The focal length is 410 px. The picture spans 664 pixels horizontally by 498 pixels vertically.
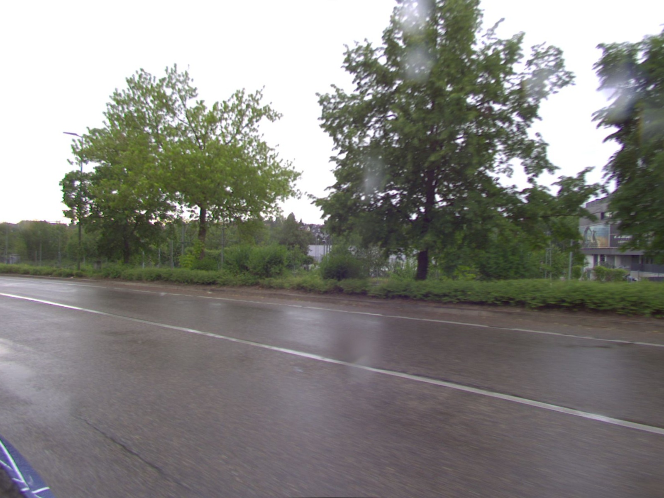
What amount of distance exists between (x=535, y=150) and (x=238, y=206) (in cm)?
1373

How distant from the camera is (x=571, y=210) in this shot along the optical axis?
1170 cm

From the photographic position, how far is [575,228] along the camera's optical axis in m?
11.7

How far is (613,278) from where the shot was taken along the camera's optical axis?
824cm

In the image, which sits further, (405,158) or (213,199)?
(213,199)

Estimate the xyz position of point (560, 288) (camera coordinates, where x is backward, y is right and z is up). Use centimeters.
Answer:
(-820, 453, -77)

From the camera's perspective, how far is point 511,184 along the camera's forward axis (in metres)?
10.7

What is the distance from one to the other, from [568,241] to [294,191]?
13.1 meters

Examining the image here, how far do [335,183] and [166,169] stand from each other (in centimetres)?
711

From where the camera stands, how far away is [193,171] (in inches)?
627

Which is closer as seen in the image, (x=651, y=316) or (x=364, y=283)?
(x=651, y=316)

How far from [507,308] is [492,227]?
3711 millimetres

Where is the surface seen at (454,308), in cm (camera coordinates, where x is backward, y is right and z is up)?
(-885, 263, -124)

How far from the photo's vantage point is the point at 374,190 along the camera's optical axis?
504 inches

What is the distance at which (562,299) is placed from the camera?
26.6 ft

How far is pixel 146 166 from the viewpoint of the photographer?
16.2 metres

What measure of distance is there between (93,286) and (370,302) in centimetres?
1234

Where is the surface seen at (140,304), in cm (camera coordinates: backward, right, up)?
(-1111, -511, -143)

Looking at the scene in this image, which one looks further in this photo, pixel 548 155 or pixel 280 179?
pixel 280 179

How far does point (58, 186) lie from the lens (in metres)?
22.7

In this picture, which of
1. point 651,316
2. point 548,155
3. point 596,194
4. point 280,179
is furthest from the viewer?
point 280,179

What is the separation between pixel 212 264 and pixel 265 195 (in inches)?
172

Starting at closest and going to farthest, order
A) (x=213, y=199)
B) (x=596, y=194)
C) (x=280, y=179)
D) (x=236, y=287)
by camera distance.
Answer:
1. (x=596, y=194)
2. (x=236, y=287)
3. (x=213, y=199)
4. (x=280, y=179)
